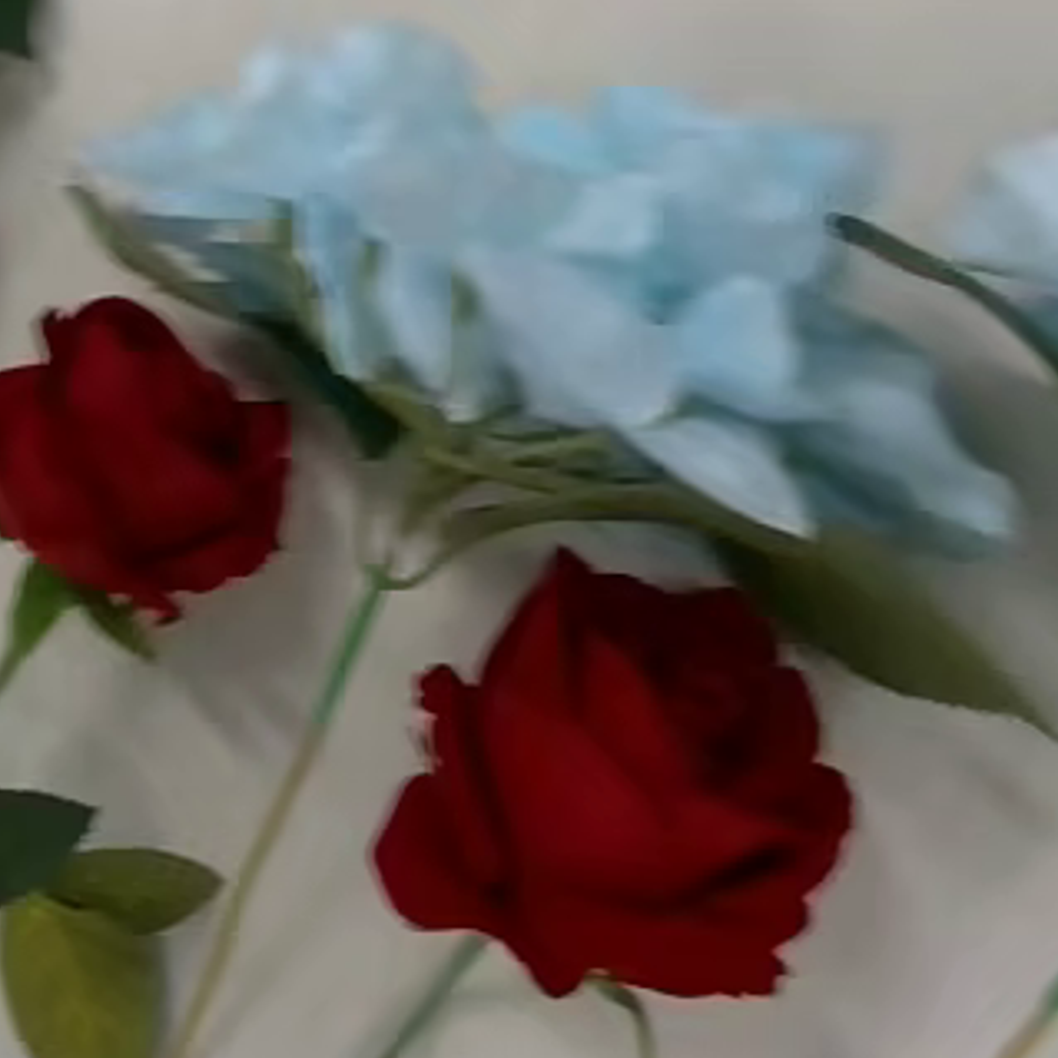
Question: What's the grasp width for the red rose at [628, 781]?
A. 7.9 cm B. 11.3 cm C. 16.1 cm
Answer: A

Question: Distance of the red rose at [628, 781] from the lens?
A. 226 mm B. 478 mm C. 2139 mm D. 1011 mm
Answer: A

